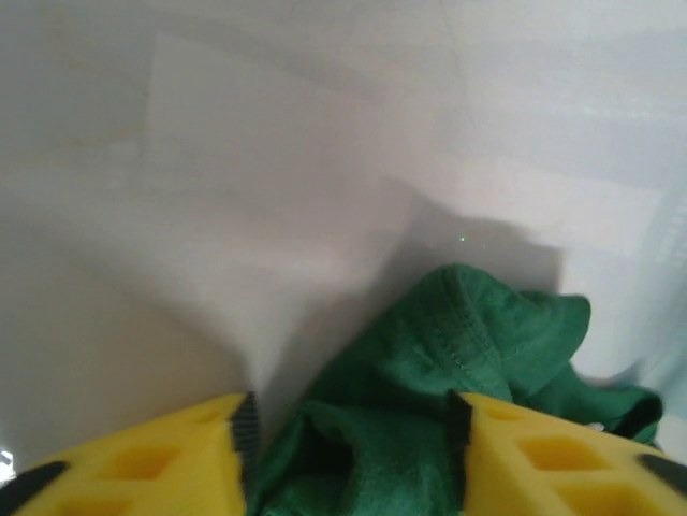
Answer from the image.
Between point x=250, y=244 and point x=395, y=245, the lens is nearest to point x=250, y=244.
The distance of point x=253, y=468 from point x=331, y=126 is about 78mm.
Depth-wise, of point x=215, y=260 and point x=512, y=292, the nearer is point x=215, y=260.
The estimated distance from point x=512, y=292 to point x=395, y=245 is 41mm.
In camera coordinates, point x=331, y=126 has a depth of 85mm.
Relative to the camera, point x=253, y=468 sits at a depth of 96mm.
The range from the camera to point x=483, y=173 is 115mm.
